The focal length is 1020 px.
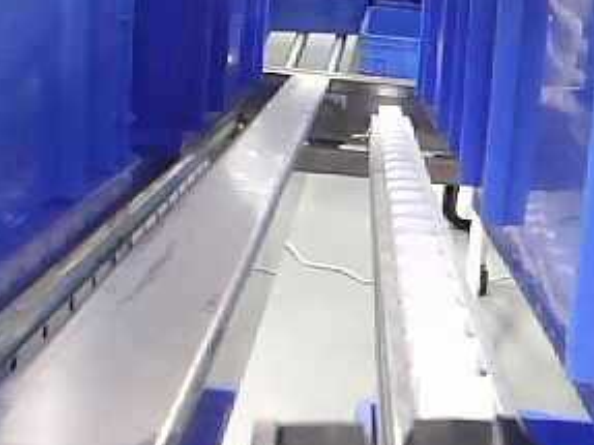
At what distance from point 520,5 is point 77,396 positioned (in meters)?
0.238

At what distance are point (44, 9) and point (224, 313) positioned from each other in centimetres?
14.7

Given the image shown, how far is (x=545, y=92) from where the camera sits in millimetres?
372

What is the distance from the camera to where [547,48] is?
369mm

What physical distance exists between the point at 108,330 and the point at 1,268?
0.074 metres

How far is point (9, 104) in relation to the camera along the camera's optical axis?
15.06 inches

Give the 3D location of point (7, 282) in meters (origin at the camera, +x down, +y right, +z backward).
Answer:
(0.021, -0.104, -0.379)

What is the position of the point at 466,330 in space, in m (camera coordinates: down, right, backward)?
(0.038, 0.059, -0.353)

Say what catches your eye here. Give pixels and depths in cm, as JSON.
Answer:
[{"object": "flat rail", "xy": [69, 369], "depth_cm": 28.9}]

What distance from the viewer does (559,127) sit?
0.347 meters

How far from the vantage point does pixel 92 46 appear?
47.0 centimetres

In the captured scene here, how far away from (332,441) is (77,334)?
0.225m

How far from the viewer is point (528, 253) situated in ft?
1.285

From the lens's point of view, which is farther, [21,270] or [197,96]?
[197,96]

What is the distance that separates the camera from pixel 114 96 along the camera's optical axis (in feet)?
1.738

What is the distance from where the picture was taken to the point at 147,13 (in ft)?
2.065
